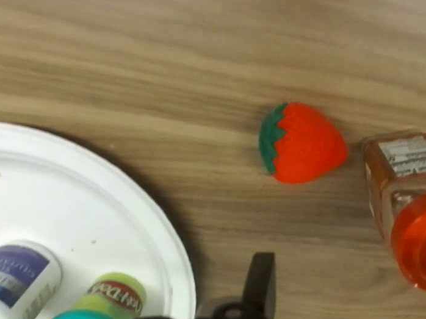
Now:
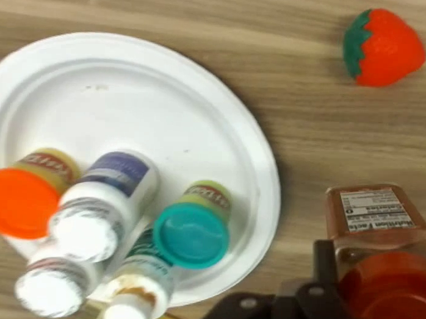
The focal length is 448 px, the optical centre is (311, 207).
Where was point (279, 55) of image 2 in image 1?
[193, 143]
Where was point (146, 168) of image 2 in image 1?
[45, 262]
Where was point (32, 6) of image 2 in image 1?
out of view
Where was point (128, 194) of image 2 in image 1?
[11, 302]
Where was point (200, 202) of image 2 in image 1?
[99, 307]
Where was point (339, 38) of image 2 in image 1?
[257, 128]
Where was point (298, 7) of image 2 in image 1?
[211, 95]
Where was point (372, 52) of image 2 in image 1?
[285, 150]
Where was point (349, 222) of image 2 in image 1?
moved
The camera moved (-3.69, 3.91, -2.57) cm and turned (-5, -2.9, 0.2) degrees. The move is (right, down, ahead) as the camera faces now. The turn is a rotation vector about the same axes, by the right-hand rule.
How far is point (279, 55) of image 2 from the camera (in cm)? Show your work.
In image 1: (193, 143)
Lens distortion: small
With the camera's turn undone = (193, 143) rotated by (5, 2.9, -0.2) degrees = (215, 104)
Parallax in x = 215 - 279 = -64 px
Pixels from centre = 215 - 311 = -96 px
Depth = (focal length * move right - pixels from centre * move ahead) / parallax = (448 * (-3.69) - (-96) * (-2.57)) / (-64) = (-1653.12 - 246.72) / (-64) = -1899.84 / (-64) = 29.7 cm
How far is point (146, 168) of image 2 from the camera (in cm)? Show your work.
In image 1: (45, 262)
Lens distortion: small
With the camera's turn undone = (45, 262) rotated by (5, 2.9, -0.2) degrees = (77, 223)
Parallax in x = 77 - 146 = -69 px
Pixels from centre = 77 - 311 = -234 px
Depth = (focal length * move right - pixels from centre * move ahead) / parallax = (448 * (-3.69) - (-234) * (-2.57)) / (-69) = (-1653.12 - 601.38) / (-69) = -2254.5 / (-69) = 32.7 cm
